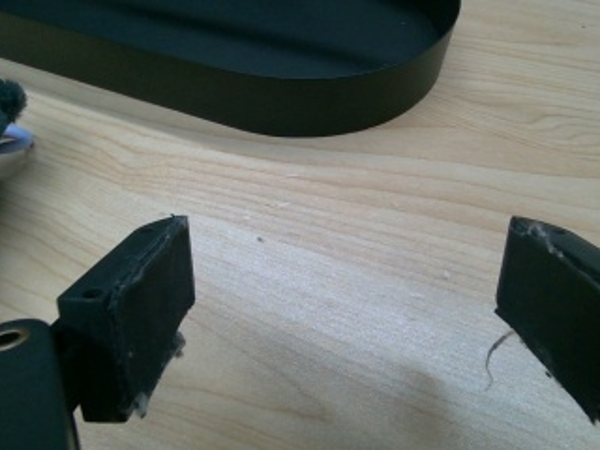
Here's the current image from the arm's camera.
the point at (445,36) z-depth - 171mm
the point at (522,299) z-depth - 84mm
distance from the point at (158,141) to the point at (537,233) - 151mm
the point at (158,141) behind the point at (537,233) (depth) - 96mm
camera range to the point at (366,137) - 178mm
